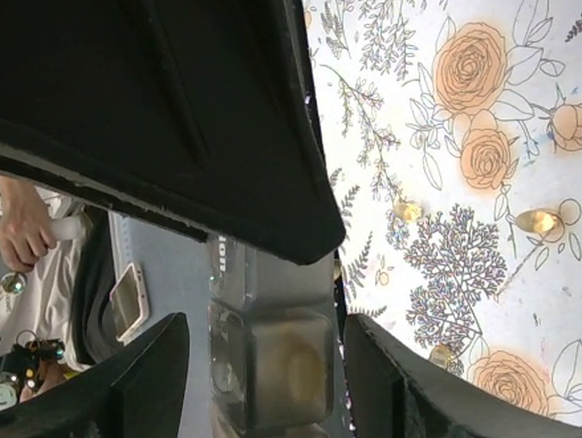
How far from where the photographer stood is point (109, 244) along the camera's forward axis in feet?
3.265

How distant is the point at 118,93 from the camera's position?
0.290ft

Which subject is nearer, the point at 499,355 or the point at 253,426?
the point at 253,426

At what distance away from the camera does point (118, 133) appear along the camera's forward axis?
0.088 m

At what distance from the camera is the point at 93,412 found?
0.252 feet

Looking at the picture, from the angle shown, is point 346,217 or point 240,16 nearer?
point 240,16

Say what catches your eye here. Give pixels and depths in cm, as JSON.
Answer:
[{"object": "strip", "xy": [271, 430], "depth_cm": 11.5}]

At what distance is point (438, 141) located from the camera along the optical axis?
0.259 meters

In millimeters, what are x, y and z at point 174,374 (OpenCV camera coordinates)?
(-29, 38, 123)

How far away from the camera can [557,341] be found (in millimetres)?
211

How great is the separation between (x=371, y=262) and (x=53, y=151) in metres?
0.242

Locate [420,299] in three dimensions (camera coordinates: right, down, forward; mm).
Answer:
(68, 42, 273)

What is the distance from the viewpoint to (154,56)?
8.9 cm

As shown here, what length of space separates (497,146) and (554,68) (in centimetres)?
3.7

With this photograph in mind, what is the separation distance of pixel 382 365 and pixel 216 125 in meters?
0.056

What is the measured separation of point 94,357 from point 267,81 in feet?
3.539

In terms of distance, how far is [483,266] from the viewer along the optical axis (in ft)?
0.786

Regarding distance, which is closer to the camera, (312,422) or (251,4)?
(251,4)
